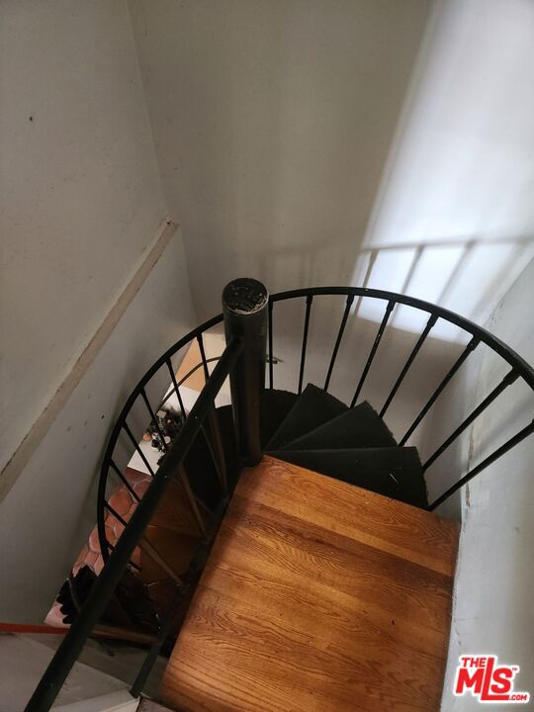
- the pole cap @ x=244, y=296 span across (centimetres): 9.8
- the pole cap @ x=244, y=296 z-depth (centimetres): 102.2
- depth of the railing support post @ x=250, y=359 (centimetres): 108.6
